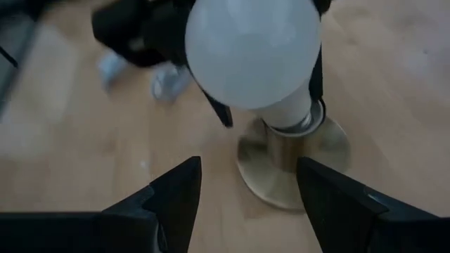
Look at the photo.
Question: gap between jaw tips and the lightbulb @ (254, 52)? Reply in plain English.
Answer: The Euclidean distance from the gripper fingertips to the lightbulb @ (254, 52) is 5.2 cm.

